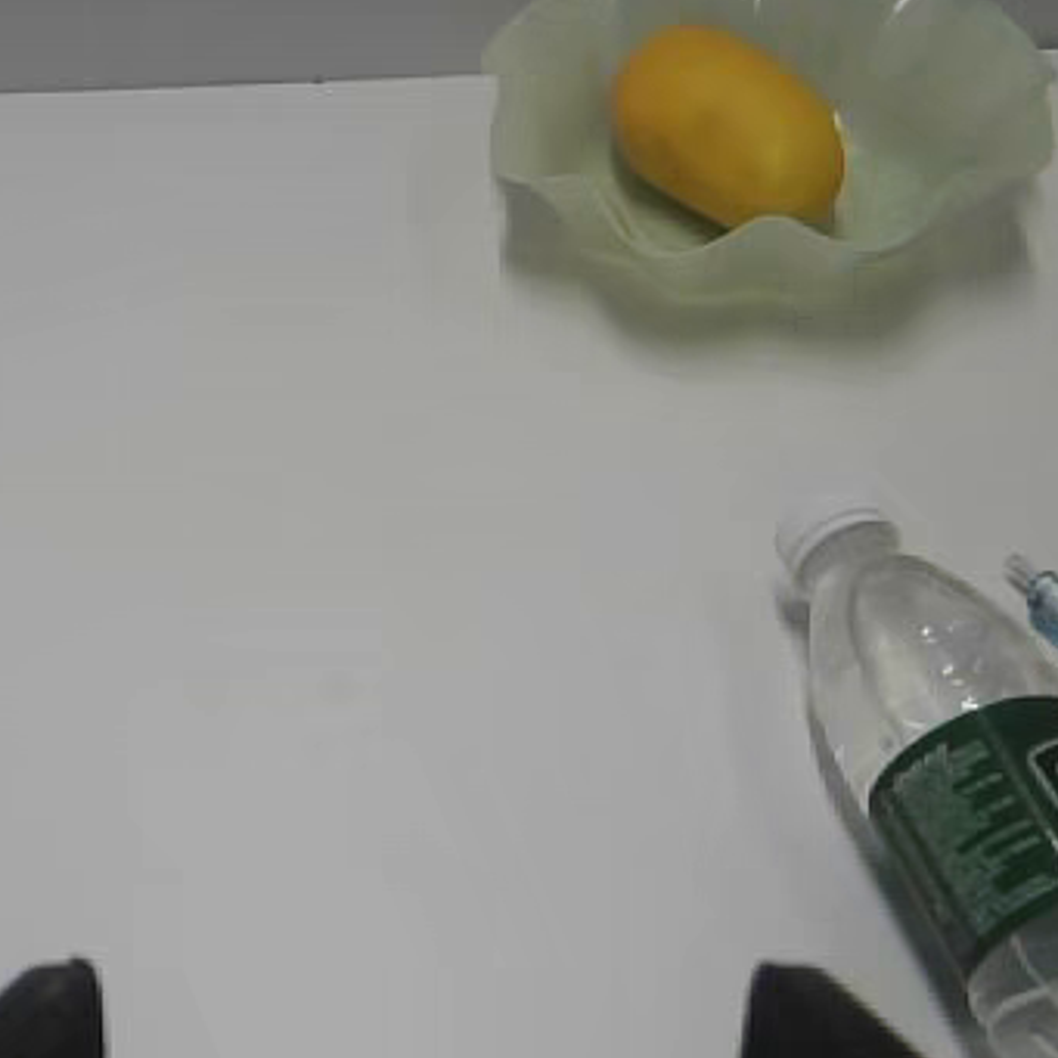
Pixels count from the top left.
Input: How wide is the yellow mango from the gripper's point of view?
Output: 2.4 in
